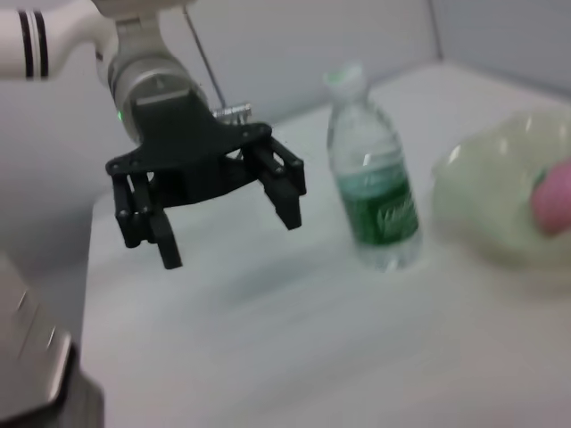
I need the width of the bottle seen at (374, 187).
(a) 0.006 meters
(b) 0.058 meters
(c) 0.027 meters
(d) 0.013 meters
(b)
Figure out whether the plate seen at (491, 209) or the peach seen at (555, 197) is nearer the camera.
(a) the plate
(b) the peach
(b)
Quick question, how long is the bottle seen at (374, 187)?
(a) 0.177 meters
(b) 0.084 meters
(a)
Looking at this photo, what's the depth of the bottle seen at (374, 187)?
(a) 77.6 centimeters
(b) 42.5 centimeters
(b)
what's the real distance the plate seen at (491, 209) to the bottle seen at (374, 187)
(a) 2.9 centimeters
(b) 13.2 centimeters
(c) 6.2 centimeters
(b)
